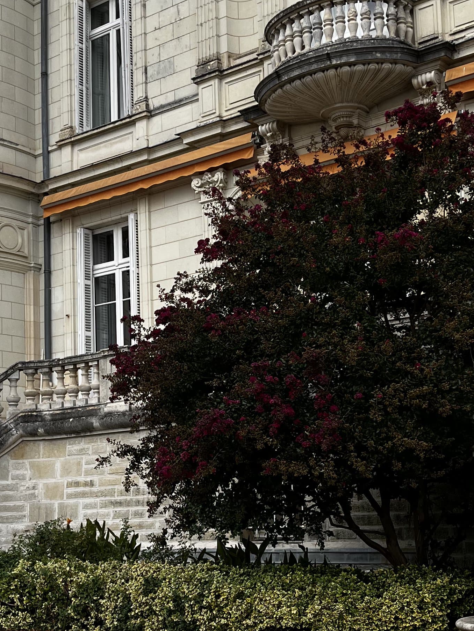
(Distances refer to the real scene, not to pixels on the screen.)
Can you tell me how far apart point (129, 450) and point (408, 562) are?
2515 mm

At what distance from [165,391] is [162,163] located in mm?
8500

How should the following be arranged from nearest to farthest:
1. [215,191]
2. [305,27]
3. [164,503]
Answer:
1. [215,191]
2. [164,503]
3. [305,27]

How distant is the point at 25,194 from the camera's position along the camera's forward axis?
1765cm

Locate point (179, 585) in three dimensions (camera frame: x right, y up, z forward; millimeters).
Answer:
(-450, -2122, 7893)

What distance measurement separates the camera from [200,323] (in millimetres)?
7898

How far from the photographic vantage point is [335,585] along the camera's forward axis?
7.29 meters

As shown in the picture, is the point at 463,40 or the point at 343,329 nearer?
the point at 343,329

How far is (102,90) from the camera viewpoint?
59.1ft

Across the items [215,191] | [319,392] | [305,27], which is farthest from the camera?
[305,27]

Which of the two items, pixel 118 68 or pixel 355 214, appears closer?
pixel 355 214

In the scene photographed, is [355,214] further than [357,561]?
No

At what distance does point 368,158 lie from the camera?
8.03 m

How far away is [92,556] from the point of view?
32.1ft

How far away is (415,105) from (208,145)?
7432mm

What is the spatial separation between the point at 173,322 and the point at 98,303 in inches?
370

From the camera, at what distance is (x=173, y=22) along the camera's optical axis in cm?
1647

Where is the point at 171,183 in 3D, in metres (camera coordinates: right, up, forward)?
(-1.01, 2.04, 15.86)

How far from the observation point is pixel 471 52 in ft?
41.6

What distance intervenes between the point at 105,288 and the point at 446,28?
23.7 feet

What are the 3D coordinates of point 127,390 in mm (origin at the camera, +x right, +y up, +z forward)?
(-902, -625, 8401)

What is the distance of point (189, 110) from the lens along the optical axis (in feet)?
52.1

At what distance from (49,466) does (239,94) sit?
6292 millimetres
